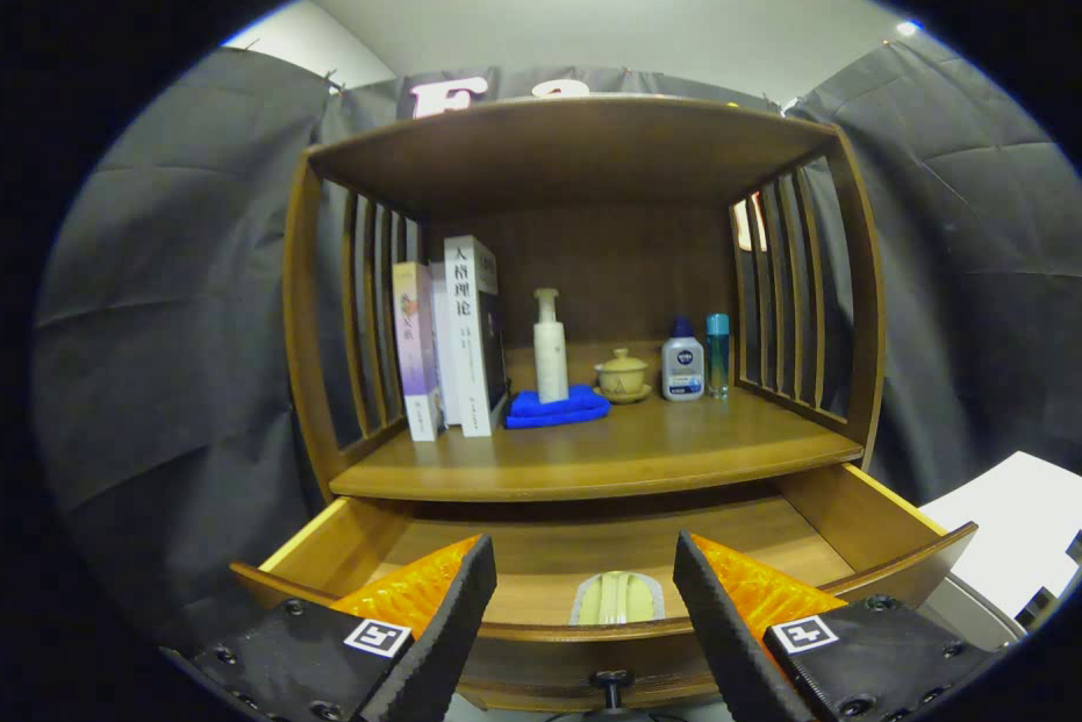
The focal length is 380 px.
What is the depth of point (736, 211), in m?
0.55
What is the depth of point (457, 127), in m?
0.26
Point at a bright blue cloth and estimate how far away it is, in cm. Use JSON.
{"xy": [587, 407], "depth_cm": 49.3}
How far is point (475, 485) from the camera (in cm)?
31.2
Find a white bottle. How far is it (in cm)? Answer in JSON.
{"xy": [551, 366], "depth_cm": 53.3}
